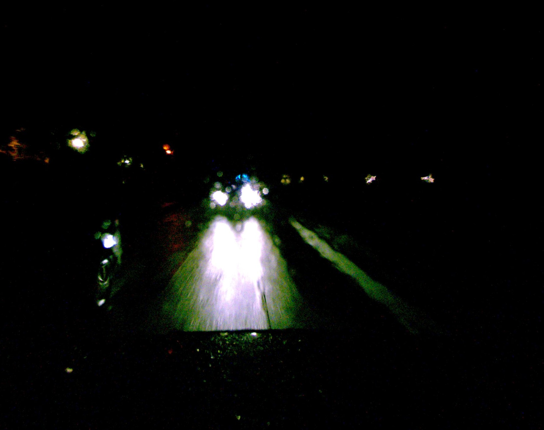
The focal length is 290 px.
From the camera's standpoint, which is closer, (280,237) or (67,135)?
(280,237)

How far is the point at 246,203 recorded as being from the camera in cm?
1488

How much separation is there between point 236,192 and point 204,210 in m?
4.22

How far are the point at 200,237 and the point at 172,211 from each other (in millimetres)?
8808

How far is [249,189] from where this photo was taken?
584 inches

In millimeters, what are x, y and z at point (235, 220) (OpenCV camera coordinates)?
(-1653, 236, 12735)

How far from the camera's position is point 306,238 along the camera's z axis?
26.2ft

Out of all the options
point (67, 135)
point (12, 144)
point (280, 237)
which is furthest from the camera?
point (67, 135)

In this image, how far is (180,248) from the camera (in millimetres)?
7343

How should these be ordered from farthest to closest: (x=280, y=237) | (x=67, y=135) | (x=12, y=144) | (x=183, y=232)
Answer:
1. (x=67, y=135)
2. (x=12, y=144)
3. (x=183, y=232)
4. (x=280, y=237)

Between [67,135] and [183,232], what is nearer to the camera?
[183,232]

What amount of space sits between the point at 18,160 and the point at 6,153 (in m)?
1.61

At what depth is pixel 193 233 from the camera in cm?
952

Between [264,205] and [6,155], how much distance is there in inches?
740

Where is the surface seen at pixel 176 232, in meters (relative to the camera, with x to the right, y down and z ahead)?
(-3.37, 0.64, 9.89)

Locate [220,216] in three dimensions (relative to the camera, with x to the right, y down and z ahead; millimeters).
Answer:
(-2637, 63, 14394)

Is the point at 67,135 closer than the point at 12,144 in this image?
No

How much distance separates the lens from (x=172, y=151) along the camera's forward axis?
27.4 m

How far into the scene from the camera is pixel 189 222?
12.1 metres

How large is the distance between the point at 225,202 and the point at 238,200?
977 mm

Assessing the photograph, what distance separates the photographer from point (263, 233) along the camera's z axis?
9.45 m

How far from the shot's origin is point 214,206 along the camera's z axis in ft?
65.7

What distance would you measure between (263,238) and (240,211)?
225 inches
